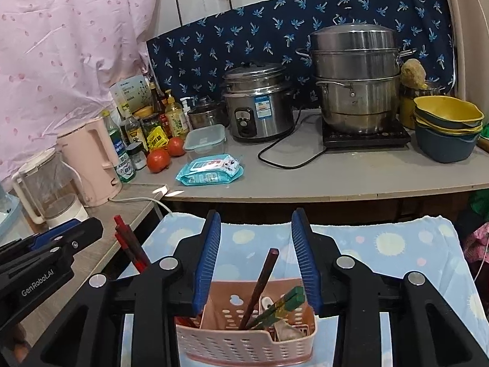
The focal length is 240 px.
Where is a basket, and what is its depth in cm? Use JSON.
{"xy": [218, 343], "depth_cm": 20.5}
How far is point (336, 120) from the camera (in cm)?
71.5
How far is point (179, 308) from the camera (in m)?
0.064
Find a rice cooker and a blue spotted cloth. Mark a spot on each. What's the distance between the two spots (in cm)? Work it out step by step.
Rice cooker: at (257, 91), depth ≈ 79.3 cm
Blue spotted cloth: at (192, 57), depth ≈ 107.9 cm
Offset in the image plane ≈ 40.9 cm
Depth offset = 107.9 - 79.3 = 28.6 cm
Straight-line distance = sqrt(offset in the image plane^2 + depth offset^2) = sqrt(40.9^2 + 28.6^2) = 49.9 cm
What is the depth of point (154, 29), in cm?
110.8
